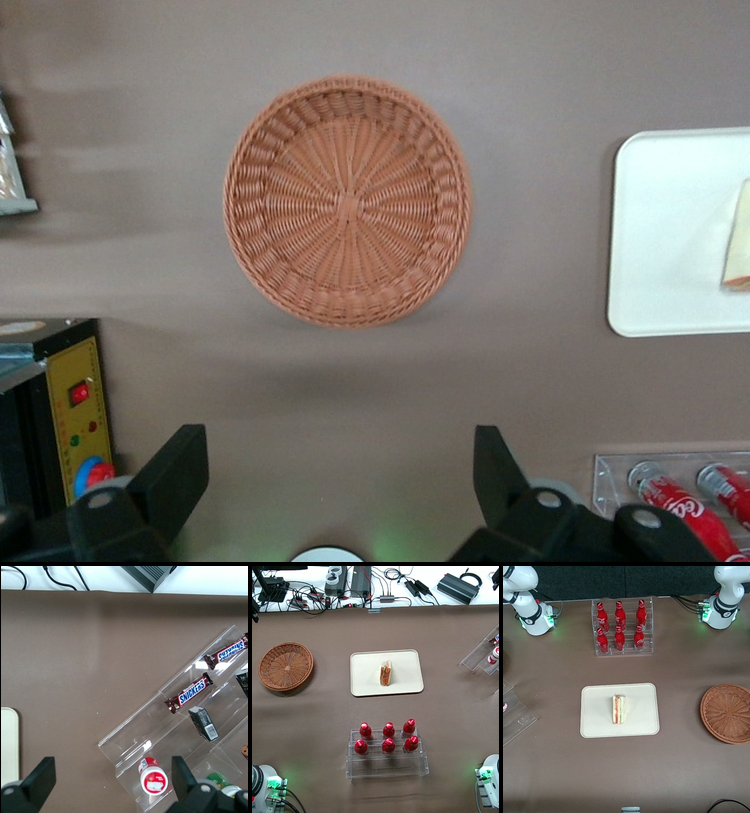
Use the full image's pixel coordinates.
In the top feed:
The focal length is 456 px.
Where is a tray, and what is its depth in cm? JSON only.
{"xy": [668, 235], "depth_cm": 59.3}
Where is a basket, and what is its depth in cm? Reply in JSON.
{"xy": [348, 201], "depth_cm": 57.6}
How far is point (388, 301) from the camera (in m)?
0.577
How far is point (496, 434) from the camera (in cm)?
13.8
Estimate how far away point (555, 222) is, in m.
0.591
